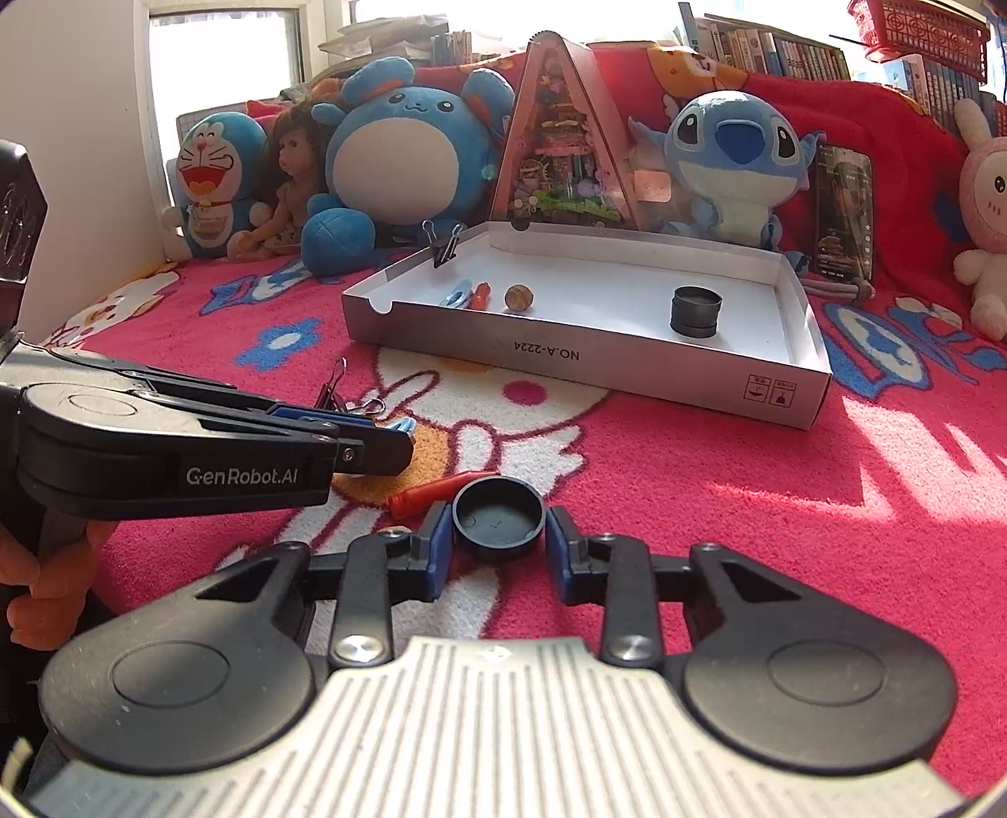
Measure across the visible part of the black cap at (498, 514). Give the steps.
Actual size ≈ 2.8 cm
Edges: (486, 476), (512, 555)
Size in the image = √((512 − 486)² + (555 − 476)²) = 83 px
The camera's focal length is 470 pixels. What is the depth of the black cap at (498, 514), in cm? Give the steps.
Distance = focal length × actual size / size in the image = 470 × 2.8 / 83 = 15.9 cm
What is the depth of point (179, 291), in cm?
49.1
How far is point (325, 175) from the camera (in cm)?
48.9
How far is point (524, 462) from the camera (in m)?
0.205
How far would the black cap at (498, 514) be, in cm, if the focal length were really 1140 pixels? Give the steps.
Distance = focal length × actual size / size in the image = 1140 × 2.8 / 83 = 38.5 cm
